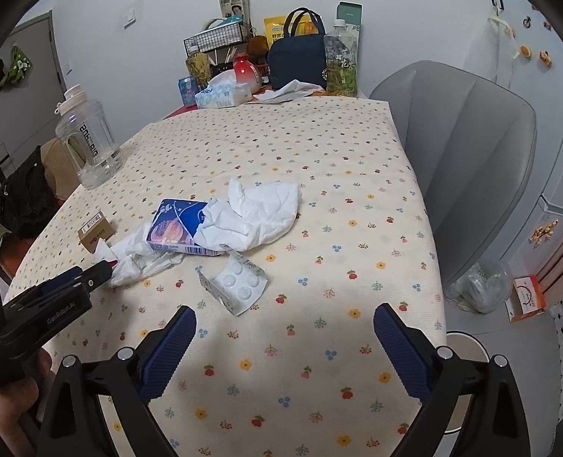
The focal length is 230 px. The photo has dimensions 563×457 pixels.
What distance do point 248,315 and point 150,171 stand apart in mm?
316

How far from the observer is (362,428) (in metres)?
0.088

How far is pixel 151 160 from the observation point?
0.374 m

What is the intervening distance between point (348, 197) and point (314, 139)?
0.150m

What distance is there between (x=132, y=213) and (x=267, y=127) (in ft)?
0.901

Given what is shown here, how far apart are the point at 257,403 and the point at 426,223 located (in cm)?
21.3

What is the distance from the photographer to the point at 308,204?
0.228 metres

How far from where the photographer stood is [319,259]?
0.588ft

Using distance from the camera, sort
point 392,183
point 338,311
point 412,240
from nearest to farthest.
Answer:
point 338,311 → point 412,240 → point 392,183

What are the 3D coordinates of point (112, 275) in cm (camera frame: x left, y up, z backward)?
(16.4, -4.2, -17.4)

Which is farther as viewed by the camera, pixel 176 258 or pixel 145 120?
pixel 145 120

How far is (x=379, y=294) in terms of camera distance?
151 millimetres

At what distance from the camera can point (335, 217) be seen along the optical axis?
0.689 ft

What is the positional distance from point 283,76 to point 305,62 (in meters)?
0.079

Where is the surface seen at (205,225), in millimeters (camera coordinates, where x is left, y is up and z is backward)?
(64, 3, -184)

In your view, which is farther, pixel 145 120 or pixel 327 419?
pixel 145 120

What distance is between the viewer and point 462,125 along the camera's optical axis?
1.180 feet

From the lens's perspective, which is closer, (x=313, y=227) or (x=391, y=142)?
(x=313, y=227)

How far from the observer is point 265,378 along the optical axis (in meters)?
0.120

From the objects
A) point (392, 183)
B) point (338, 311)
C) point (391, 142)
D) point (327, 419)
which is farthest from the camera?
point (391, 142)

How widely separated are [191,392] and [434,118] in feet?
2.143

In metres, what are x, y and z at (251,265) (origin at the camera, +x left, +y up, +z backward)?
(0.021, -0.026, -0.160)

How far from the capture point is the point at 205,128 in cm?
44.2
